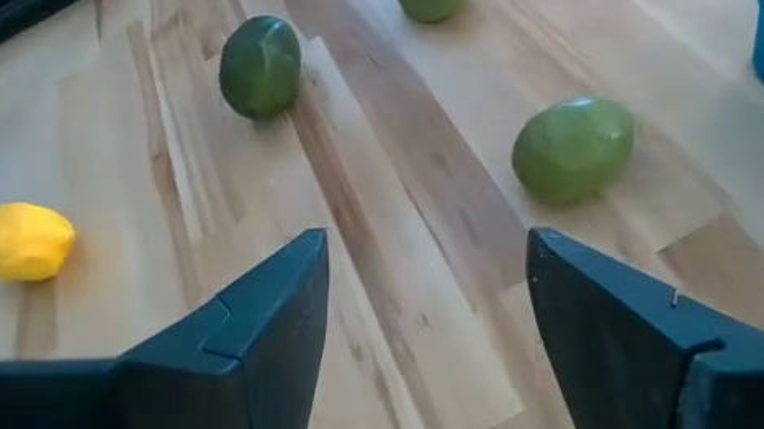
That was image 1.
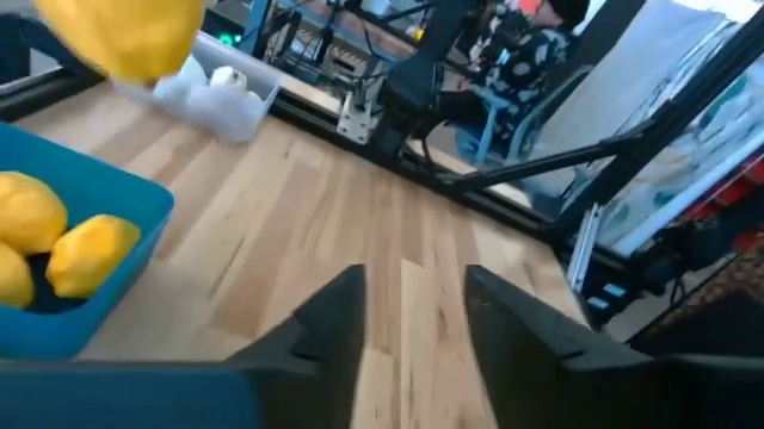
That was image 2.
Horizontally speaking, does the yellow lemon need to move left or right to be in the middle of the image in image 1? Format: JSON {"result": "right"}
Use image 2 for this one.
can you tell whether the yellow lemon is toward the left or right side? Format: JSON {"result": "left"}
